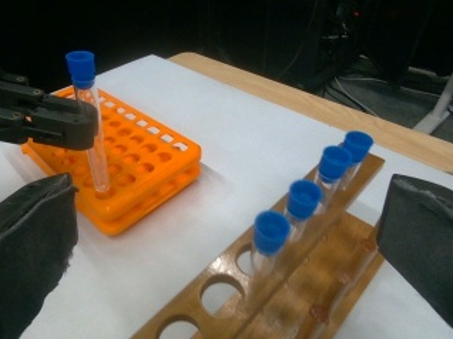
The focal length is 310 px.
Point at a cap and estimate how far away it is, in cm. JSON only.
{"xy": [305, 194], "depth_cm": 16.2}
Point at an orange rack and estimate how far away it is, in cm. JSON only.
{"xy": [154, 157], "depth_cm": 31.0}
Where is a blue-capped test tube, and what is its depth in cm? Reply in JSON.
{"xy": [80, 57], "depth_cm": 19.3}
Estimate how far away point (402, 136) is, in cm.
42.5
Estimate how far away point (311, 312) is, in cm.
16.3
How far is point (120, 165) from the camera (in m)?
0.303
